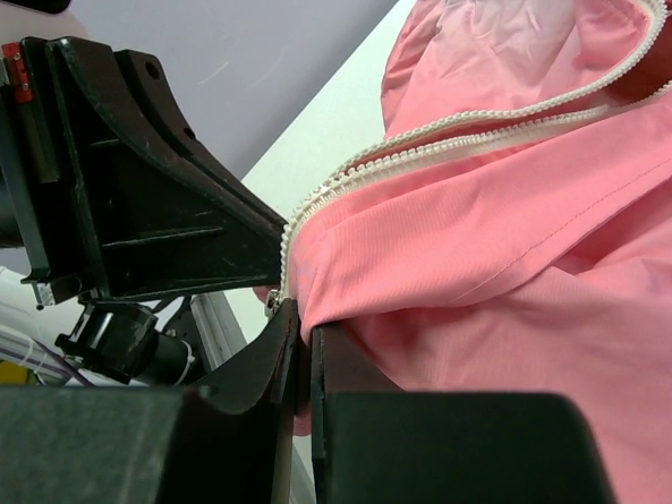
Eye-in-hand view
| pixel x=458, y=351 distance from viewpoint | 175mm |
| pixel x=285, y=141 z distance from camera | 739mm |
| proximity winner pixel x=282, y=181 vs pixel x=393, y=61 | pixel x=393, y=61 |
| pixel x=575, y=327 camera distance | 181mm |
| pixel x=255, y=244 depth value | 178mm |
